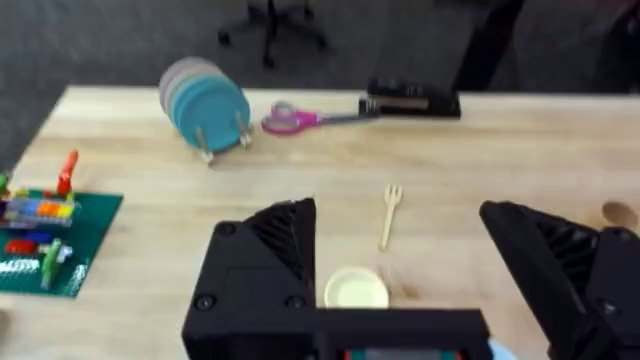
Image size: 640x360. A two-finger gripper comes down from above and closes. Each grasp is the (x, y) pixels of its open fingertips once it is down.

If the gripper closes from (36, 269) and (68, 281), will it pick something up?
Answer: Yes

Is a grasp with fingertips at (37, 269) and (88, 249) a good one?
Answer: Yes

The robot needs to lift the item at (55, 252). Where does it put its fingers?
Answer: [[40, 265], [80, 265]]

